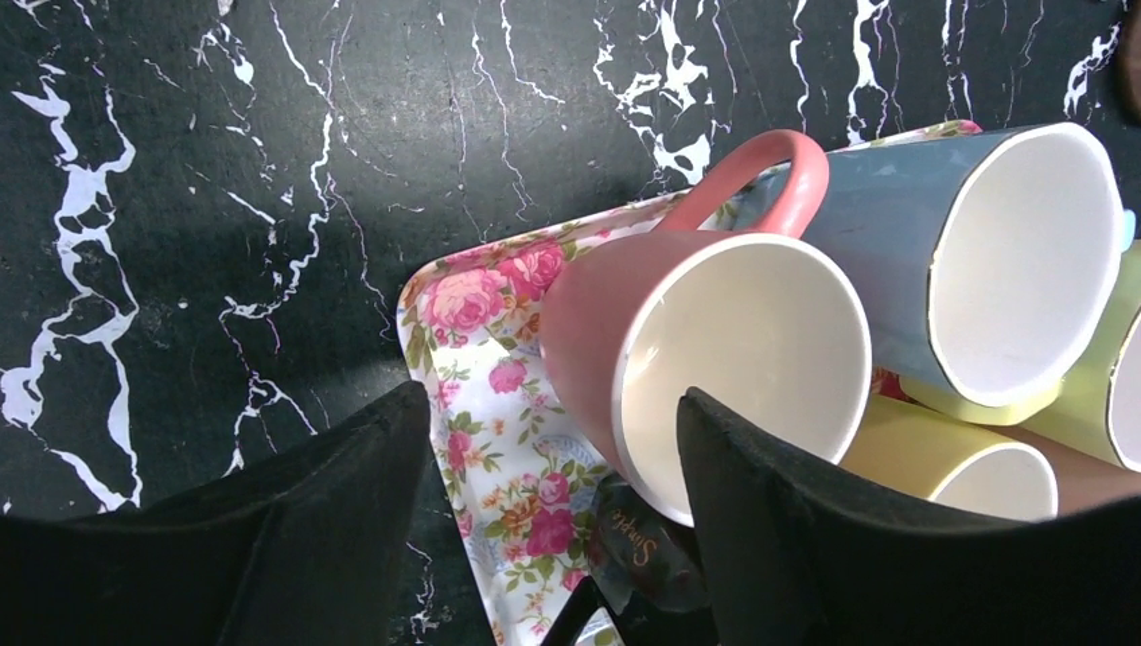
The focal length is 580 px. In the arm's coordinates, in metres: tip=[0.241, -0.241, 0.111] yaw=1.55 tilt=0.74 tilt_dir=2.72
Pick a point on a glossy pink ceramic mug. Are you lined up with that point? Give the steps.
Glossy pink ceramic mug: at (750, 310)
Going straight down, the gripper lands at: (475, 329)
Gap right in the picture: about 0.073 m
Gap up in the picture: about 0.017 m
Picture right, in the arm's axes = (cos(yaw), sin(yaw)) = (cos(1.55), sin(1.55)) = (0.021, 1.000)
Picture up, in the arm's axes = (-sin(yaw), cos(yaw)) = (-1.000, 0.021)
Move = gap right * picture right + gap up * picture up = 0.073 * (0.021, 1.000) + 0.017 * (-1.000, 0.021) = (-0.015, 0.073) m
Target = tip + move = (0.241, -0.241) + (-0.015, 0.073) = (0.226, -0.168) m
Length of the move = sqrt((-0.015)^2 + 0.073^2) = 0.075 m
Lined up (within 0.02 m)? 0.075 >= 0.02, so no
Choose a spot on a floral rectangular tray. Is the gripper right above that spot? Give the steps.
Floral rectangular tray: at (525, 470)
Going straight down, the gripper lands at: (475, 329)
Gap right in the picture: about 0.021 m
Gap up in the picture: about -0.065 m
Picture right, in the arm's axes = (cos(yaw), sin(yaw)) = (cos(1.55), sin(1.55)) = (0.021, 1.000)
Picture up, in the arm's axes = (-sin(yaw), cos(yaw)) = (-1.000, 0.021)
Move = gap right * picture right + gap up * picture up = 0.021 * (0.021, 1.000) + (-0.065) * (-1.000, 0.021) = (0.065, 0.020) m
Target = tip + move = (0.241, -0.241) + (0.065, 0.020) = (0.306, -0.221) m
Length of the move = sqrt(0.065^2 + 0.020^2) = 0.068 m
Lined up (within 0.02 m)? 0.068 >= 0.02, so no
